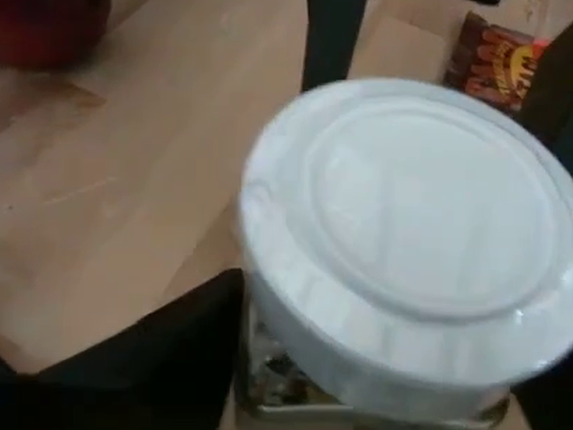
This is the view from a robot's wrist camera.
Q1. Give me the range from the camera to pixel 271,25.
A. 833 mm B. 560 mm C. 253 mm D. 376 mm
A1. C

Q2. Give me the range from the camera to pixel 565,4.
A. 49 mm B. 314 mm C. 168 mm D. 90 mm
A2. B

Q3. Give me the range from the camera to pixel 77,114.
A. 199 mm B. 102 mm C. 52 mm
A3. A

